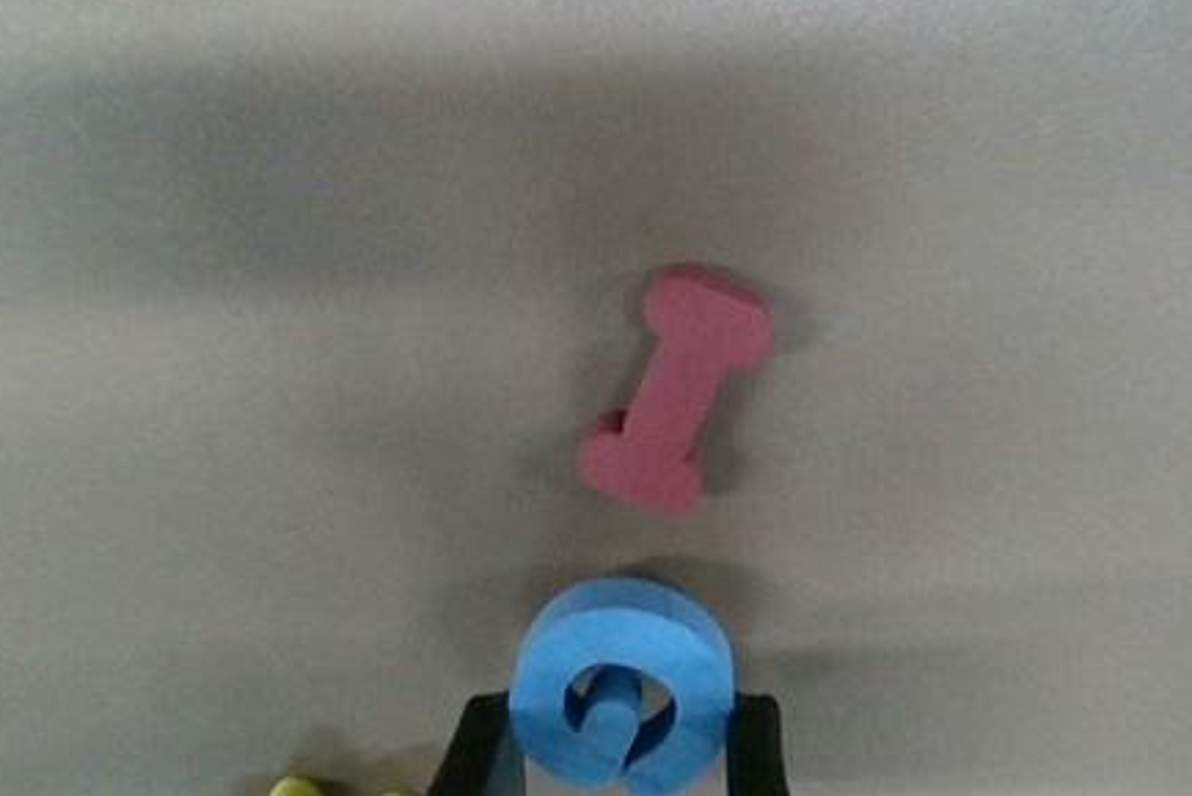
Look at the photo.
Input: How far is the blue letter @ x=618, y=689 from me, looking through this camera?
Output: Maybe 15.0cm.
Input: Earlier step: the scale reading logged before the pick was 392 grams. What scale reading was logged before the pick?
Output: 392 grams
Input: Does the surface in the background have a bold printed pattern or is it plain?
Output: It is plain, with only soft shadows across it.
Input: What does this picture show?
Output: A gripper holds a blue, rounded letter-like piece above a plain greyish surface, with a pinkish-red I-shaped piece nearby and a bit of something yellow at the bottom edge.
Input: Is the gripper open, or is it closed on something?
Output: It is closed on an object held between its two fingers.
